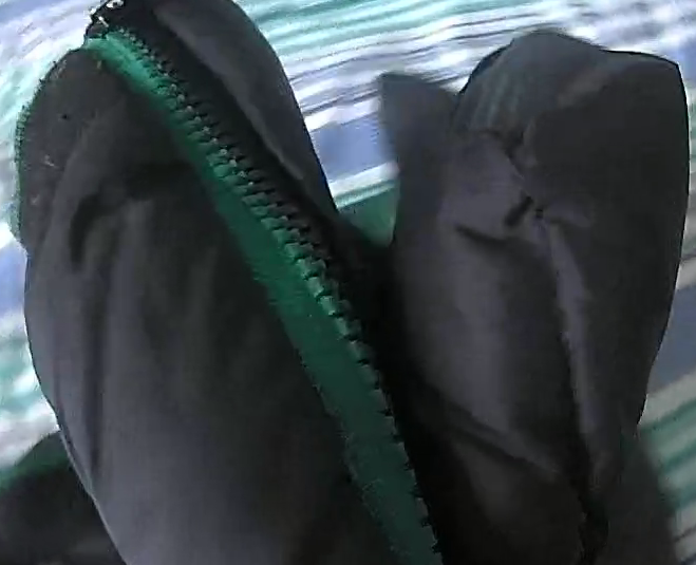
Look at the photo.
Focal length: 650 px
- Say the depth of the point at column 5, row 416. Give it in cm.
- 31.6 cm
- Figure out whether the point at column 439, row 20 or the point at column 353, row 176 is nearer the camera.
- the point at column 353, row 176
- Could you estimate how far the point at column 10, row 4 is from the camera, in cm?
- 53.6 cm
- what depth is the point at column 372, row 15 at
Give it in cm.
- 52.6 cm
